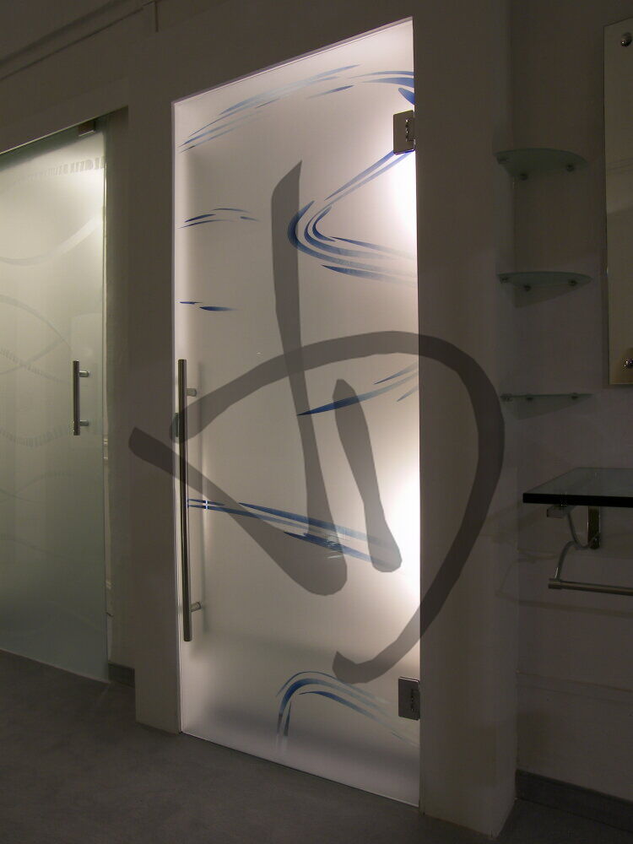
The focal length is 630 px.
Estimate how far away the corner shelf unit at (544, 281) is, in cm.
155.7
